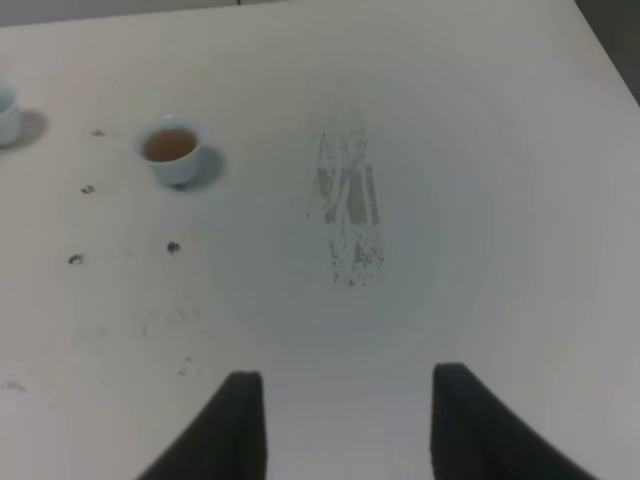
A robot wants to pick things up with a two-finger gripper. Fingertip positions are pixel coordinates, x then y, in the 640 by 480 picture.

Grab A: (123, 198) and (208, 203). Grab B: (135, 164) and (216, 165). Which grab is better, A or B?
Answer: B

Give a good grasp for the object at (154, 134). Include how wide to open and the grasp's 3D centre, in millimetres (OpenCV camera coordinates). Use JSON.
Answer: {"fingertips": [[129, 177], [221, 153]], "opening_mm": 78, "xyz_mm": [-123, -64, 513]}

